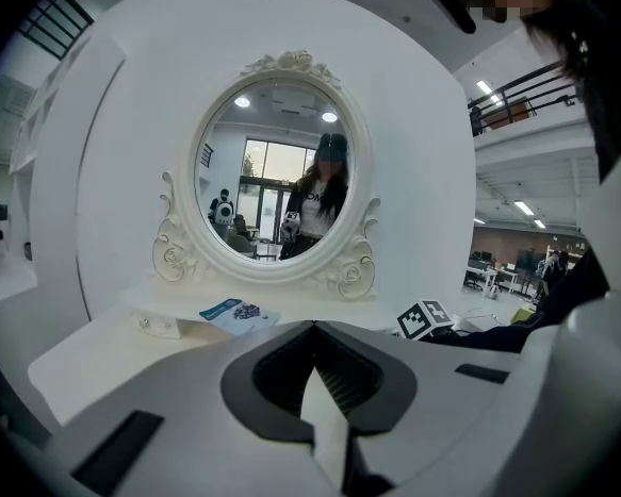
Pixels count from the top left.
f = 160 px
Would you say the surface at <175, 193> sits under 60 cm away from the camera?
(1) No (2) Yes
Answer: (2) Yes
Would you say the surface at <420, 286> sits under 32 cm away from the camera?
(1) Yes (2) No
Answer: (2) No
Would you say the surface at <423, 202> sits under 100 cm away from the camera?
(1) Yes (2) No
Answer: (1) Yes
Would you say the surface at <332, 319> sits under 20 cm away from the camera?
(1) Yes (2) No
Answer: (2) No
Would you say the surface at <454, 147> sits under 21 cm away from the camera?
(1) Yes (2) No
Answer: (2) No
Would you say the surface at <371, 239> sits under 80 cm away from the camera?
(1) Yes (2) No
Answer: (1) Yes
